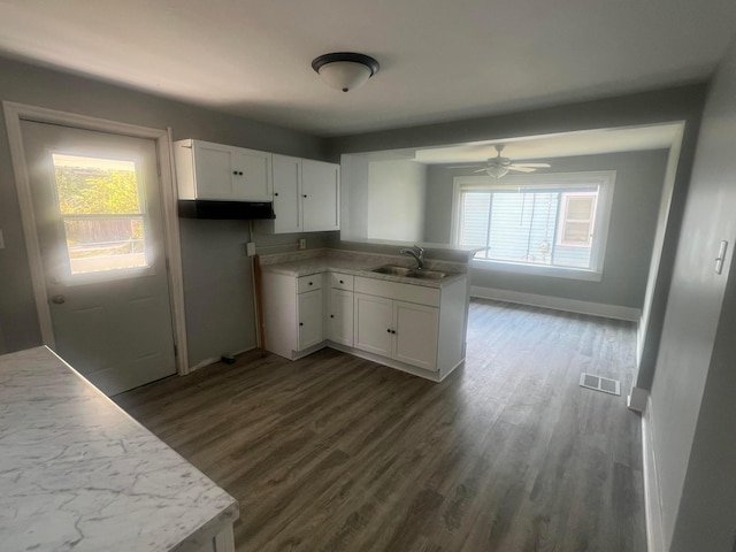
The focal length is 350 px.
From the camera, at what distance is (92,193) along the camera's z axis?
251 centimetres

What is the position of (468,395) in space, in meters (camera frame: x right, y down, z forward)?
(0.84, 1.00, 2.90)

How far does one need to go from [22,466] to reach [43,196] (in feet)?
7.35

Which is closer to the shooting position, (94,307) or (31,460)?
(31,460)

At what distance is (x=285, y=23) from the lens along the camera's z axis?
1.62 m

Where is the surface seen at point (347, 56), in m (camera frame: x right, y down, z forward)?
(-0.11, -1.21, 1.91)

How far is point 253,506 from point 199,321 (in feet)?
6.26

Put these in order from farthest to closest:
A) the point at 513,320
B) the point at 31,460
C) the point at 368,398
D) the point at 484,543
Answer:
the point at 513,320
the point at 368,398
the point at 484,543
the point at 31,460

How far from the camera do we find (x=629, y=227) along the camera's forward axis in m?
4.79

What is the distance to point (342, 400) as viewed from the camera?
9.17 ft

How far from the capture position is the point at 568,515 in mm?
1776

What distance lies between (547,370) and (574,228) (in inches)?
116

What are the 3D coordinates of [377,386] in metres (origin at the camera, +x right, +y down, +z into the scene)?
(0.09, 0.97, 3.02)

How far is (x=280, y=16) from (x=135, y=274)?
2.25 metres

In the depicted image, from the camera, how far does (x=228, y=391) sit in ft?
9.49

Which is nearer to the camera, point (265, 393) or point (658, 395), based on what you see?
point (658, 395)

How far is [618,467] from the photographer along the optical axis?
2.11m

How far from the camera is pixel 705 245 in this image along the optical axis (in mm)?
1580

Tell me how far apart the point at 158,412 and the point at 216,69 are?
2.43 metres

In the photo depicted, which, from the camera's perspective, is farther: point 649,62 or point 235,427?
point 235,427

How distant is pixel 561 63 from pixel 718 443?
1.99 meters

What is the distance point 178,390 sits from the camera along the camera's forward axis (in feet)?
9.50

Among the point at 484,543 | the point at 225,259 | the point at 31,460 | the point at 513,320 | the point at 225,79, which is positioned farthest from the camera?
the point at 513,320
